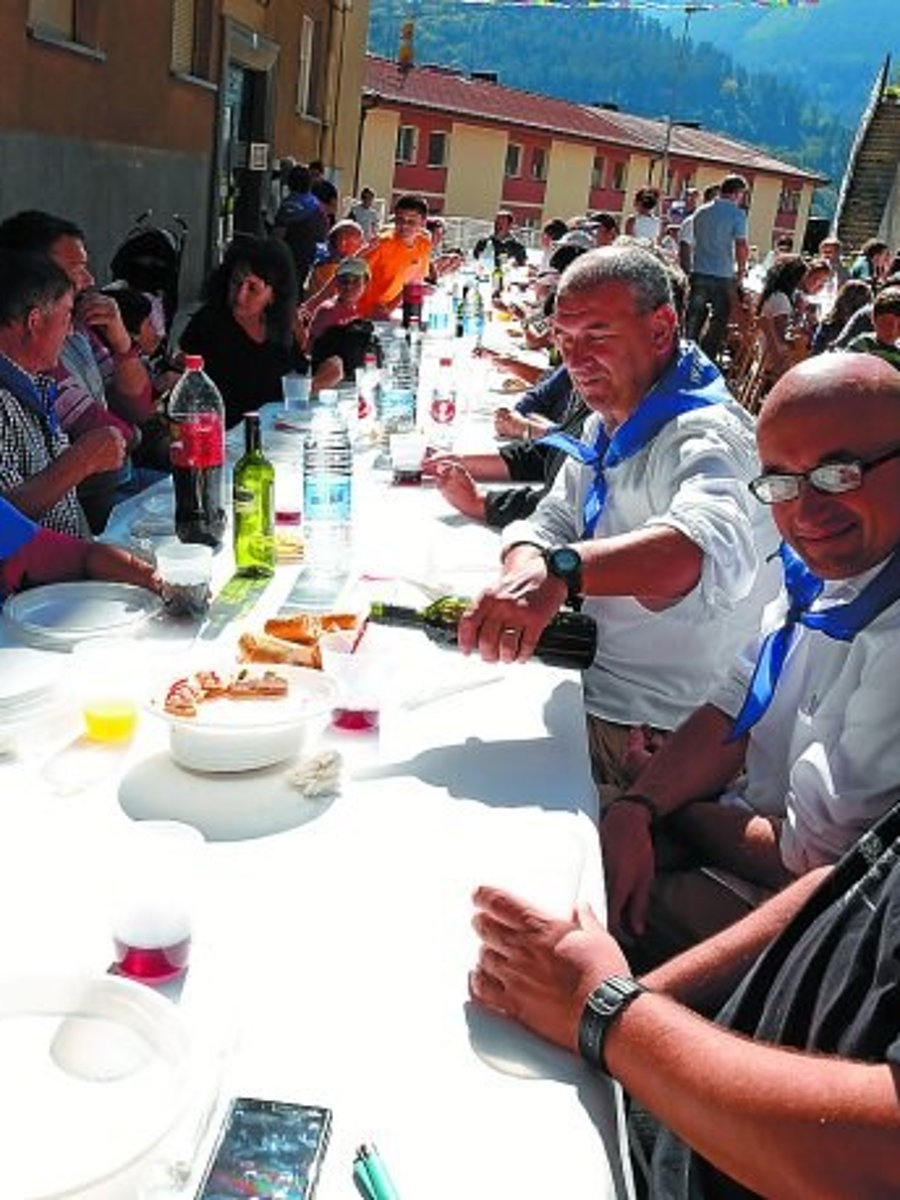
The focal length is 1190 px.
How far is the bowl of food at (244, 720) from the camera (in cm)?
186.6
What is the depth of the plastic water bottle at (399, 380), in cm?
489.1
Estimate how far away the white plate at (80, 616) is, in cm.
255.3
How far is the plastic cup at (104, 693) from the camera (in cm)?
195.2
